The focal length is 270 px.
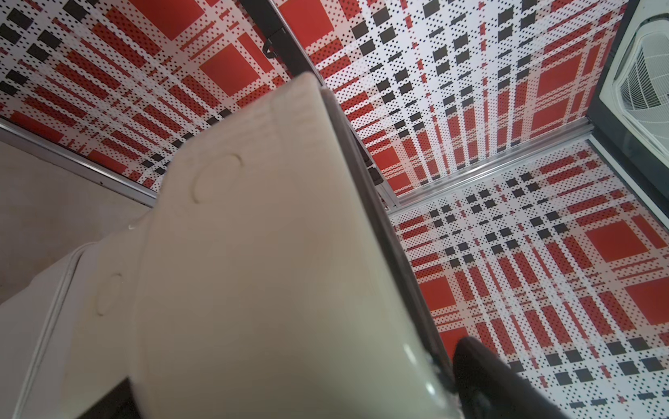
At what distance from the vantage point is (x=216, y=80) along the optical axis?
0.441 m

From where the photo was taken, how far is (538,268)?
2.089 ft

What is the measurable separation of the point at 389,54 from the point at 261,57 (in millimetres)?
208

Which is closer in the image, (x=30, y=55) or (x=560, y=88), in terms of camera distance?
(x=30, y=55)

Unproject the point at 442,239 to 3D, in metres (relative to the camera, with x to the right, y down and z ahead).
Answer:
(0.287, 0.075, 0.756)

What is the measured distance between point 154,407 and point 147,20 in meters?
0.461

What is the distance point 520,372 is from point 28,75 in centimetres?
100.3

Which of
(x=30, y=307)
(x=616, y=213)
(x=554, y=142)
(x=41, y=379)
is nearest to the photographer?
(x=41, y=379)

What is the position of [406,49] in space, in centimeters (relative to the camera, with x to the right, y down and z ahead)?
(11.6, -24.5, 44.4)

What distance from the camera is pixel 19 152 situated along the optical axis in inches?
16.19

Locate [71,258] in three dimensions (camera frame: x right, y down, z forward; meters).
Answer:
(-0.190, 0.033, 0.187)

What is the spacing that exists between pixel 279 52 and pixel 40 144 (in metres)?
0.459

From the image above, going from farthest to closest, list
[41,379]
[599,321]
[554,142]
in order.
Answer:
[554,142], [599,321], [41,379]

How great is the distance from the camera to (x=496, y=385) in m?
0.077

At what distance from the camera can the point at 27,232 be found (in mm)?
391

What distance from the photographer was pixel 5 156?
0.395 m

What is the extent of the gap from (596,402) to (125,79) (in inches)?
38.02

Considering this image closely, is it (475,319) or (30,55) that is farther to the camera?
(475,319)

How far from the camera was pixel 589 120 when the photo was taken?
0.672 meters

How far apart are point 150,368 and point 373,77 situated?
49.8 cm

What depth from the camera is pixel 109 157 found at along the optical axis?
545 millimetres

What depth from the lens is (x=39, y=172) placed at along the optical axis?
16.80 inches

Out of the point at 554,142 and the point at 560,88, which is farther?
the point at 554,142
